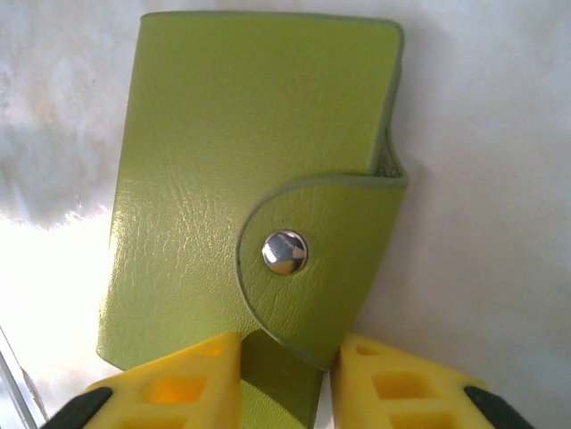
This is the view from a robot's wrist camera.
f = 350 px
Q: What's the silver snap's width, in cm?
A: about 1.0 cm
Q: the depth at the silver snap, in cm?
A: about 7.6 cm
